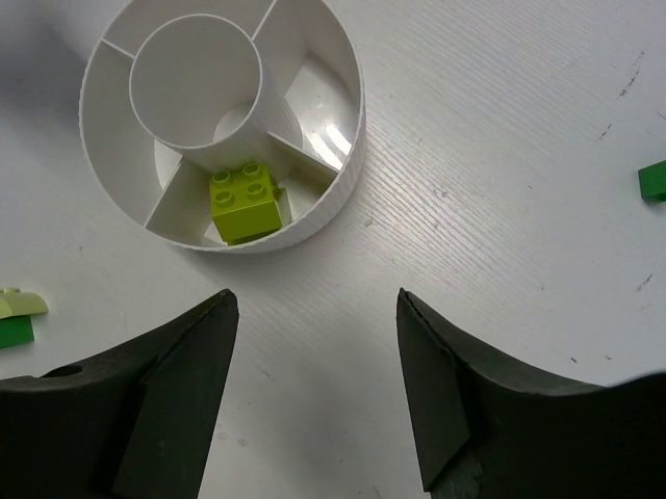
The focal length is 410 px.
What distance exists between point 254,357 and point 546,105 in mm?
269

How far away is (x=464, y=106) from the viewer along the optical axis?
28.3 centimetres

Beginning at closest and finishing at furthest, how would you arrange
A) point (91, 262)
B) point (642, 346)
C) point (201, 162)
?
point (201, 162), point (642, 346), point (91, 262)

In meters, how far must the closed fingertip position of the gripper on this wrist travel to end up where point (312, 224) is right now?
0.081

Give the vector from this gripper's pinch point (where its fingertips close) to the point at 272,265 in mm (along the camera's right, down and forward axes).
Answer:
(-38, -9, 143)

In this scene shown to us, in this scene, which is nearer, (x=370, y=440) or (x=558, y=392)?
(x=558, y=392)

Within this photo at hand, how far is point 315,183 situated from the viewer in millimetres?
265

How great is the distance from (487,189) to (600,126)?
0.086m

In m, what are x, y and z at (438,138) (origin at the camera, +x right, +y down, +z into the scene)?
(0.073, -0.082, 0.284)

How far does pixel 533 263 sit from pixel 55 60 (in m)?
0.390

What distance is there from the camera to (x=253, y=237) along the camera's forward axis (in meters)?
0.213

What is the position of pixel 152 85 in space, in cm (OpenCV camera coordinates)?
(-8.7, -8.2, 19.5)

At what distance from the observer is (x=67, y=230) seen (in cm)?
31.1

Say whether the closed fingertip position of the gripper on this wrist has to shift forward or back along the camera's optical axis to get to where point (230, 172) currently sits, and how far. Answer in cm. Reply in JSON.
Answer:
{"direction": "forward", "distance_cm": 6.6}

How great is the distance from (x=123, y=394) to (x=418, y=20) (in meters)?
0.307

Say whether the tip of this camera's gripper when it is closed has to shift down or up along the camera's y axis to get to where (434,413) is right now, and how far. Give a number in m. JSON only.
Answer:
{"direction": "down", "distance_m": 0.021}

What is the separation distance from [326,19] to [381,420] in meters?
0.249

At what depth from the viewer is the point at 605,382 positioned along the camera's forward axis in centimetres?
26.7

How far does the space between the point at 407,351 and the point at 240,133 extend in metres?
0.118

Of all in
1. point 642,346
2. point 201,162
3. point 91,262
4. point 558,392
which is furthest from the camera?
point 91,262

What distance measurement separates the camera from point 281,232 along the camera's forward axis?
19.7 centimetres

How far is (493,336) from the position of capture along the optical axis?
0.903ft

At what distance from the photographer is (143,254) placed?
0.996ft

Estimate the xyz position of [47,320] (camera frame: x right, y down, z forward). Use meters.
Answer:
(-0.220, 0.050, 0.310)

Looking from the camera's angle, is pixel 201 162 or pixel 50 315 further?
pixel 50 315

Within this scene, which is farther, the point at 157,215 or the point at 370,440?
the point at 370,440

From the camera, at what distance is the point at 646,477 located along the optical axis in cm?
3.8
